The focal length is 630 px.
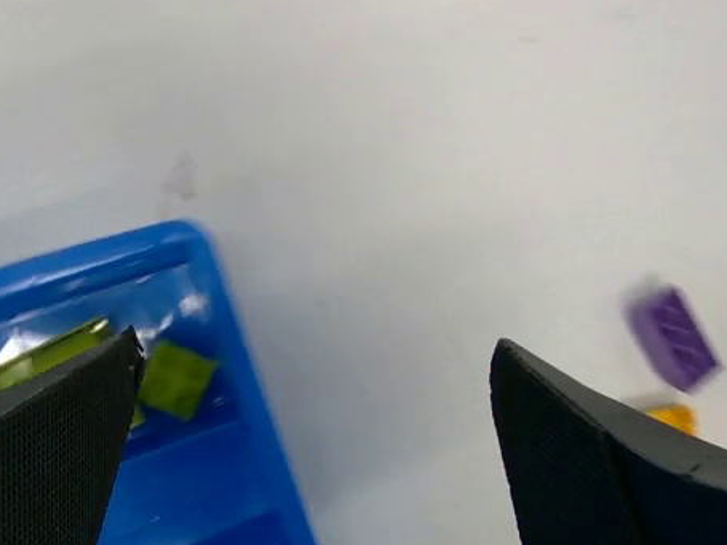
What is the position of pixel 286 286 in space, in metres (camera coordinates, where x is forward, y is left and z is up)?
(0.352, 0.043, -0.008)

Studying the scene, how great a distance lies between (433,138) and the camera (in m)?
0.388

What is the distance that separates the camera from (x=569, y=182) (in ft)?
1.361

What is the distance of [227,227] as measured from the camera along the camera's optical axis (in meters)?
0.344

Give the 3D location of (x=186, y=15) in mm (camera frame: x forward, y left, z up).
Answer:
(347, 100, 145)

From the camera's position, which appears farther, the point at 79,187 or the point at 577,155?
the point at 577,155

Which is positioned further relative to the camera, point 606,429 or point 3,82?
point 3,82

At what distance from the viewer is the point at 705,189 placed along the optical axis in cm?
44.9

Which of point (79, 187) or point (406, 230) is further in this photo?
point (406, 230)

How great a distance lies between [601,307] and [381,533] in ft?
0.658

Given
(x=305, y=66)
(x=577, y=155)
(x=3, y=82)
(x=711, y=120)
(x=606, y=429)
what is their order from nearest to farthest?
(x=606, y=429)
(x=3, y=82)
(x=305, y=66)
(x=577, y=155)
(x=711, y=120)

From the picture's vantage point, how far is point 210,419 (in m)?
0.328

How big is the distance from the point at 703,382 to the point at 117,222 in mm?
392

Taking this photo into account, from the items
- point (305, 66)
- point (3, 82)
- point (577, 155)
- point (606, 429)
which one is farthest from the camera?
point (577, 155)

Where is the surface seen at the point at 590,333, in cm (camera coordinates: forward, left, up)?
(40.9, -14.6, -3.9)

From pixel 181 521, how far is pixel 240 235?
155mm

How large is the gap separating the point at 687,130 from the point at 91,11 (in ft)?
1.302

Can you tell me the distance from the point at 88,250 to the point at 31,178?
10.2 centimetres

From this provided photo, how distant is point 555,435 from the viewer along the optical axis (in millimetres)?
106

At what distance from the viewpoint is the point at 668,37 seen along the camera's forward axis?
45.1 cm

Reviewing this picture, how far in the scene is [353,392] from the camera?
1.175 ft

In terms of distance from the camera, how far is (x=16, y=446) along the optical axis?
0.304 ft

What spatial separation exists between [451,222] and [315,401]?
13.5 centimetres
